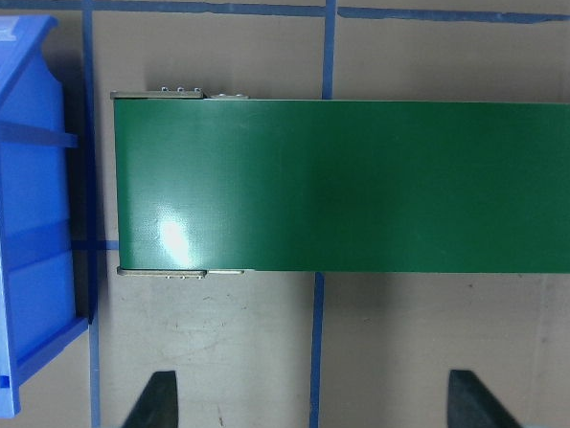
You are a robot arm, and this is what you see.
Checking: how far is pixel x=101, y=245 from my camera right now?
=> 0.46 m
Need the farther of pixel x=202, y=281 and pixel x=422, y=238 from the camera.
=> pixel x=202, y=281
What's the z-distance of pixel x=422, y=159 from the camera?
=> 0.39 m
